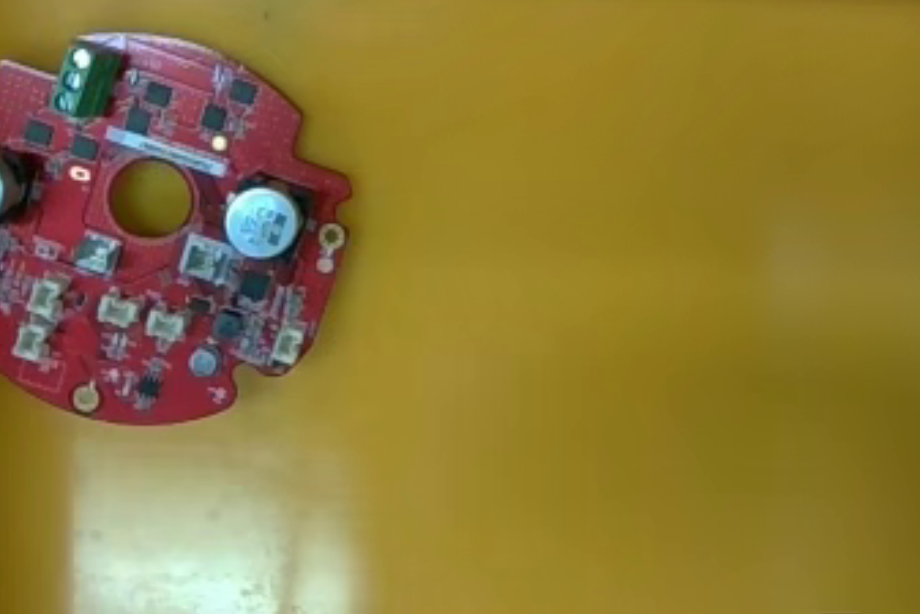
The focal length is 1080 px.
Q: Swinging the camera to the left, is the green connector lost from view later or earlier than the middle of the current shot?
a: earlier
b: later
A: b
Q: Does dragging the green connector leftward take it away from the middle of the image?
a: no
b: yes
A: b
